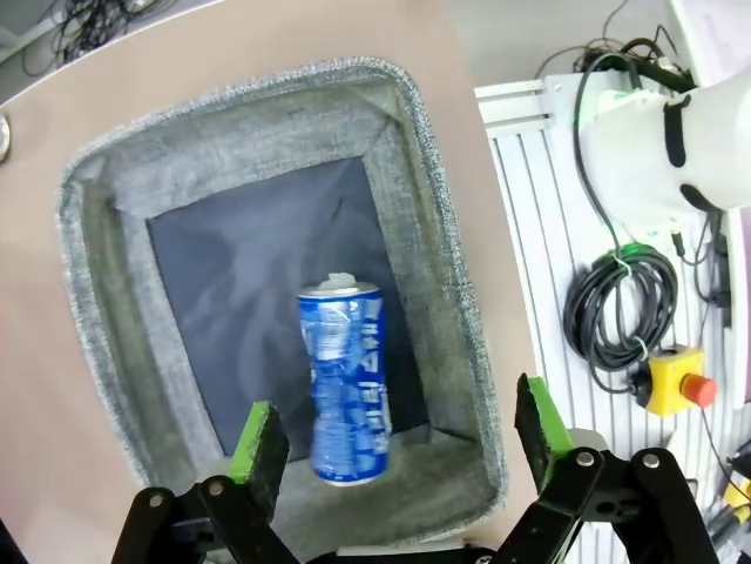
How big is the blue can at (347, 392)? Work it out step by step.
True size ~ 13.6 cm
Endpoints: (338, 275), (354, 484)
Size in the image = sqrt((354 - 338)**2 + (484 - 275)**2) = 210 px
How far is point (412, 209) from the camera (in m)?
0.28
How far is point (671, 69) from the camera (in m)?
0.36
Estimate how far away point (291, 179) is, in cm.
28.1
